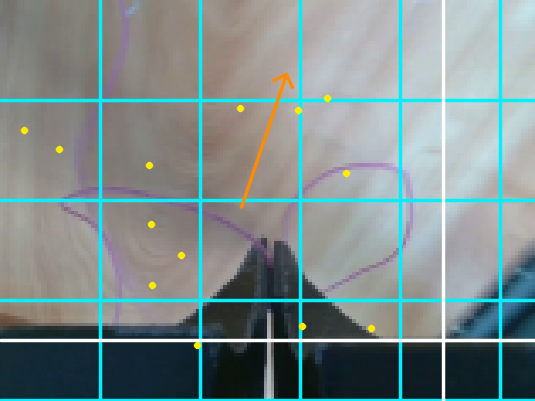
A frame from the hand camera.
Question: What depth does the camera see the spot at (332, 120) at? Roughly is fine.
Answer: Around 152 millimetres.

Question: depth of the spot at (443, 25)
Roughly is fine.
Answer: Around 137 millimetres.

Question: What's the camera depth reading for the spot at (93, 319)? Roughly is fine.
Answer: Around 196 millimetres.

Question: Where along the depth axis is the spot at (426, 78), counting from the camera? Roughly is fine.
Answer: Around 146 millimetres.

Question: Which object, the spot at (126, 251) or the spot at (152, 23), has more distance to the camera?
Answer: The spot at (126, 251).

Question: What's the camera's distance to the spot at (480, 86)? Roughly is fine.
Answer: Around 150 millimetres.

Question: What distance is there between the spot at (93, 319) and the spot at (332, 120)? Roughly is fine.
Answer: Around 143 millimetres.

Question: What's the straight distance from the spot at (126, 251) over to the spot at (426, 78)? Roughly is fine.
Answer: Around 136 millimetres.

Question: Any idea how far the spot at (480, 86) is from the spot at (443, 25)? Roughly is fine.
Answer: Around 28 millimetres.

